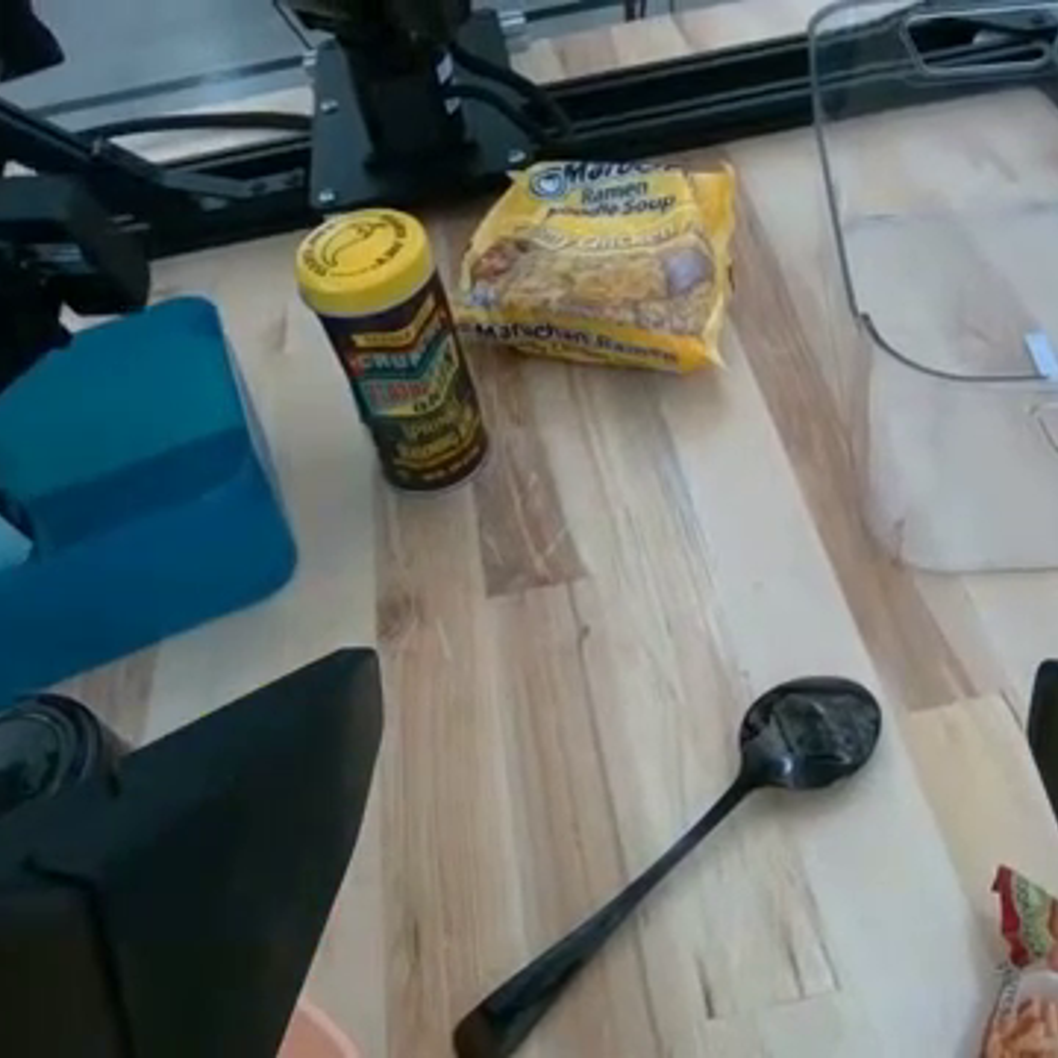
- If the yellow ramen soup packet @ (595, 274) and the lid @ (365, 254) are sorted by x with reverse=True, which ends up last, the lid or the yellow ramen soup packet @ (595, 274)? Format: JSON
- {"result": "the lid"}
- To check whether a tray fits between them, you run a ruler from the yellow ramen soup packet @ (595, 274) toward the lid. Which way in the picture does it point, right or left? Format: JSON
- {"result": "left"}
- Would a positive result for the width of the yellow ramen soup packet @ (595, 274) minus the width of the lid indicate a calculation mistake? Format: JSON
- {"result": "no"}
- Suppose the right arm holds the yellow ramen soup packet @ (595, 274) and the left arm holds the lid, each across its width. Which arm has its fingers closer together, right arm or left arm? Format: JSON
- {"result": "left arm"}
